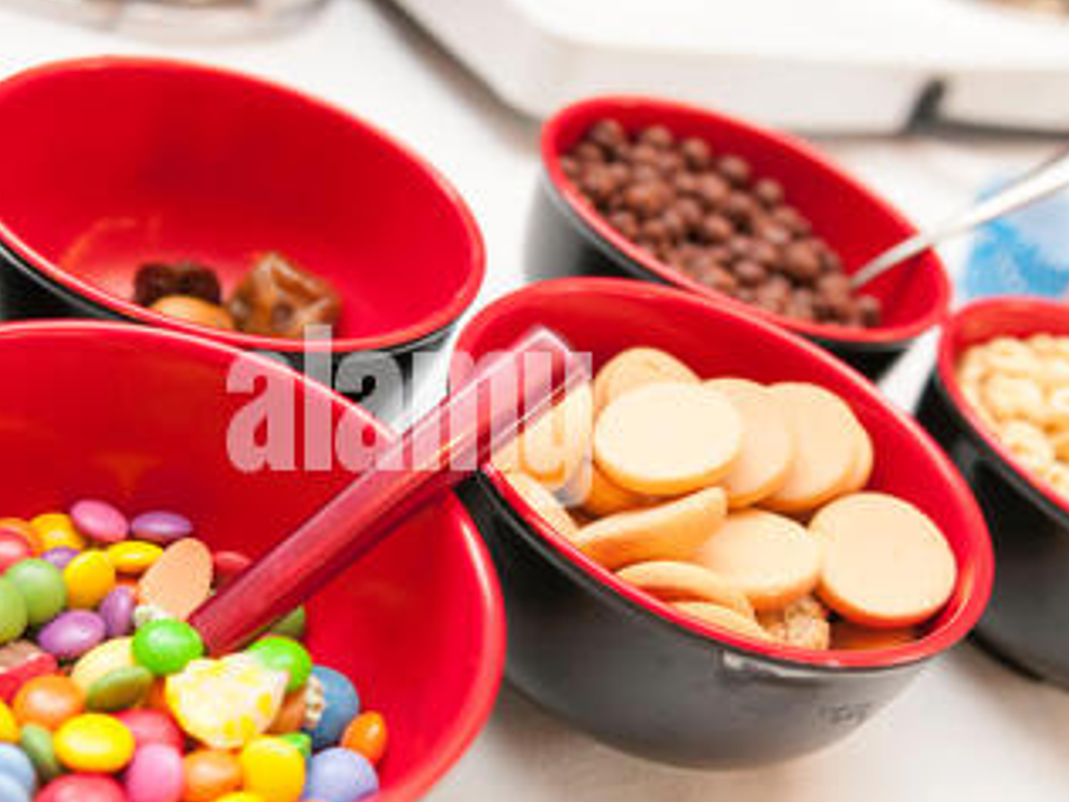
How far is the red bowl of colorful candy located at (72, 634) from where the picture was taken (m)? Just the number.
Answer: 0.377
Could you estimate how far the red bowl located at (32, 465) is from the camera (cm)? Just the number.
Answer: 40.4
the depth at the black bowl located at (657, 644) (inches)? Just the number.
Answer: 14.6
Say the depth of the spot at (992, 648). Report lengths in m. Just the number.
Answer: 0.461
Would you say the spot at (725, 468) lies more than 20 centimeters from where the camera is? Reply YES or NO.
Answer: YES
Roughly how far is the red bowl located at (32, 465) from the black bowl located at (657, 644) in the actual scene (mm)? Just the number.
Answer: 124
